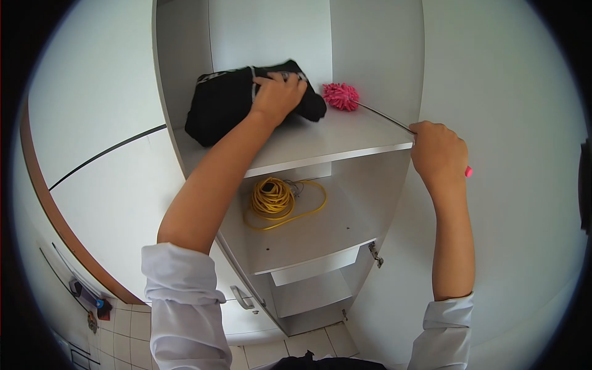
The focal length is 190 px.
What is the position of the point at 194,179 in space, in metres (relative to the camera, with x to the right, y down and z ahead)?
(-0.115, -0.007, 0.178)

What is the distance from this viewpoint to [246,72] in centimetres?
34.6

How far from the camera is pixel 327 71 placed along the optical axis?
55.2cm

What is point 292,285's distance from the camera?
832 millimetres

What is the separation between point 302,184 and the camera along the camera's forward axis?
72.0cm

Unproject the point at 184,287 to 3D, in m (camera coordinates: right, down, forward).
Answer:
(-0.102, 0.086, 0.121)

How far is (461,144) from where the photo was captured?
167mm

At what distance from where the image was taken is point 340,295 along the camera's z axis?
842 mm

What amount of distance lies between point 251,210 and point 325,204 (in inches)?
10.22

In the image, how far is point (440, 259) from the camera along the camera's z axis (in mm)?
189

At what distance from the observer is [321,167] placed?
0.802 meters

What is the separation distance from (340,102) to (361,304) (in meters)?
0.794

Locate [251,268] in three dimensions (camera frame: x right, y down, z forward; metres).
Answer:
(-0.139, 0.222, 0.463)

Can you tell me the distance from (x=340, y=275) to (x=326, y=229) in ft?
1.526

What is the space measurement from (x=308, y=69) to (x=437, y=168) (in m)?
0.544

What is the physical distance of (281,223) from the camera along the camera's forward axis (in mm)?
601

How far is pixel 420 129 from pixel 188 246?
11.49 inches
